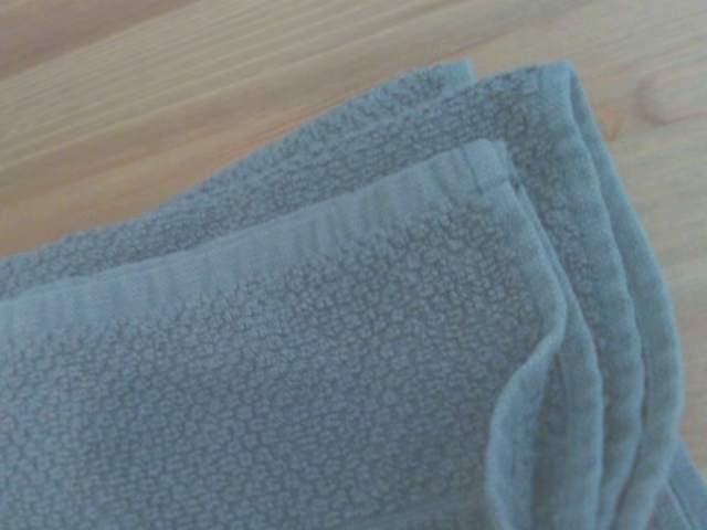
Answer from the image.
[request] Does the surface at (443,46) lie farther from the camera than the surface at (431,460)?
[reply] yes
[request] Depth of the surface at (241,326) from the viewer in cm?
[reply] 21.7 centimetres
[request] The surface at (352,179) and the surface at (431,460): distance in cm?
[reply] 9.1 centimetres
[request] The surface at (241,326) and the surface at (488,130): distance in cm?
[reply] 9.9 centimetres
